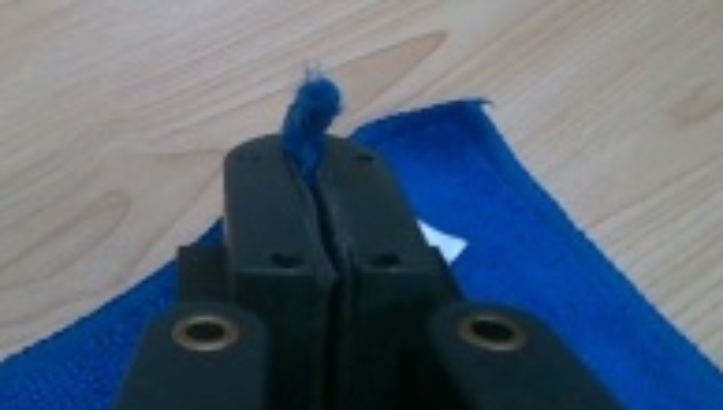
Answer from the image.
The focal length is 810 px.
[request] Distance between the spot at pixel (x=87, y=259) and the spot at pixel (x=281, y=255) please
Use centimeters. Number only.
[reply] 8.9
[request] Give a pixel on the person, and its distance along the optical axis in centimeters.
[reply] Not in the image
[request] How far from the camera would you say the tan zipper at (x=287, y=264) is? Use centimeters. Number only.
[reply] Not in view
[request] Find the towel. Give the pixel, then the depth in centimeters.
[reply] (x=560, y=270), 18.9cm
